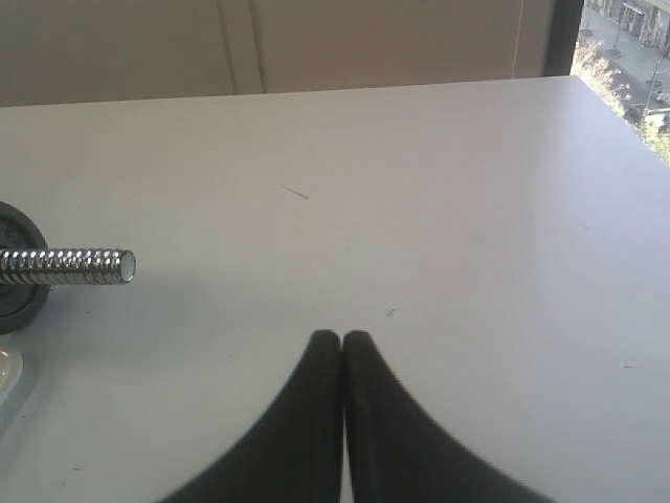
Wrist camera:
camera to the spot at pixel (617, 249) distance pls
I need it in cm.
38.4 centimeters
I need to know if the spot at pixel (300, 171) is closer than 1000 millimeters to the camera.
yes
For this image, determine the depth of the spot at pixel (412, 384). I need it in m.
0.296 meters
